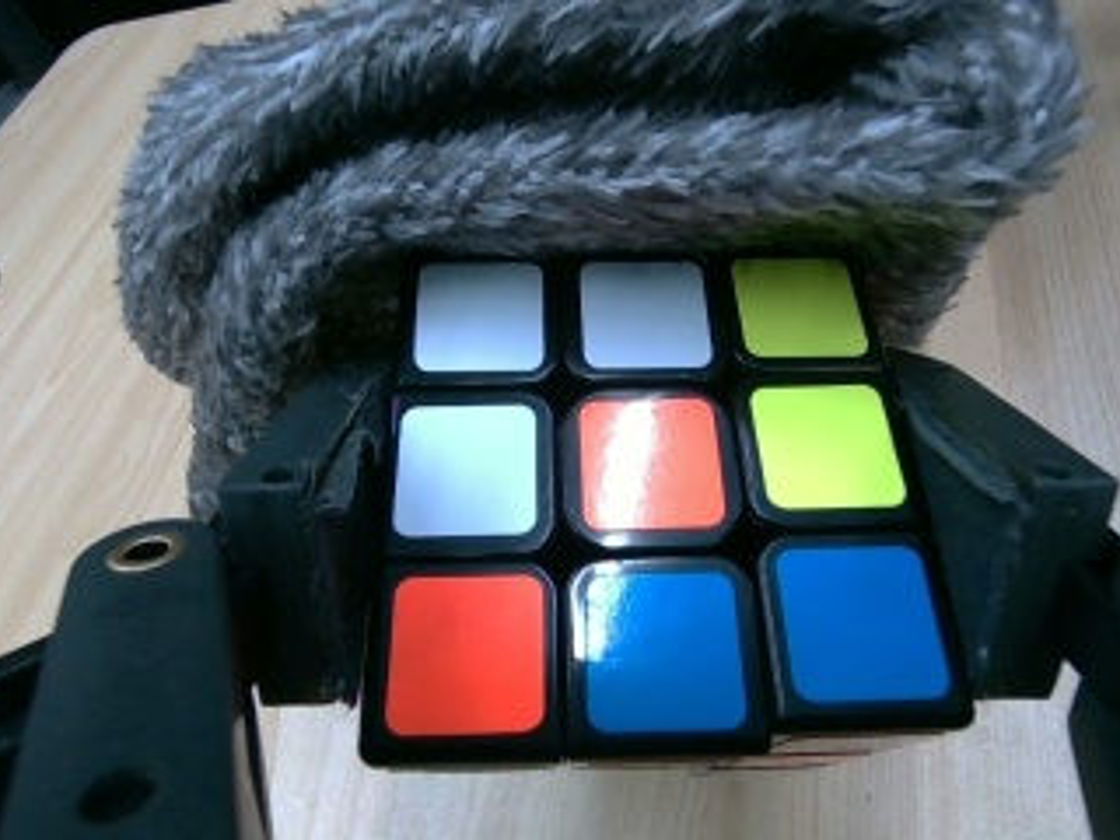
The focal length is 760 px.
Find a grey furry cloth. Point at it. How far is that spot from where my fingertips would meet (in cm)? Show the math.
Where the fingertips would meet: pixel (648, 434), depth ≈ 11.2 cm
Grey furry cloth: pixel (463, 127), depth ≈ 10.0 cm
Ahead = object depth − fingertip depth = 10.0 − 11.2 = -1.2 cm
Right of the fingertips ≈ -2.5 cm
Down from the fingertips ≈ -4.1 cm
Distance = √(ahead² + right² + down²) = √((-1.2)² + (-2.5)² + (-4.1)²) = 4.9 cm
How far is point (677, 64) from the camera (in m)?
0.096
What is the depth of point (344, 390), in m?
0.091
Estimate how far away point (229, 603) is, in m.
0.066
